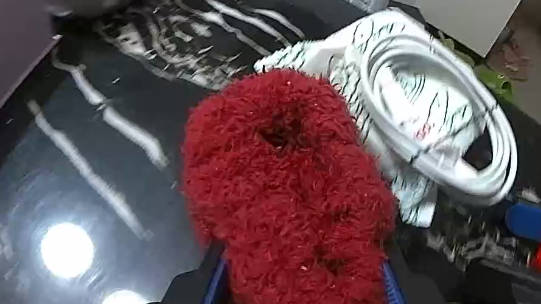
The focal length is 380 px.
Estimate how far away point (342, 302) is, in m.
0.094
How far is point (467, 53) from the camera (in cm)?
139.4
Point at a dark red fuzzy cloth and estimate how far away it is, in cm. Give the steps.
Location: (282, 182)
Edges: (226, 252), (388, 187)
Span in pixels = sqrt((388 - 226)**2 + (252 - 187)**2) = 175 px
Real span ~ 5.1 cm
Depth = focal length * real span / span in pixels = 380 * 5.1 / 175 = 11.1 cm
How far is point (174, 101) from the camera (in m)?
0.160
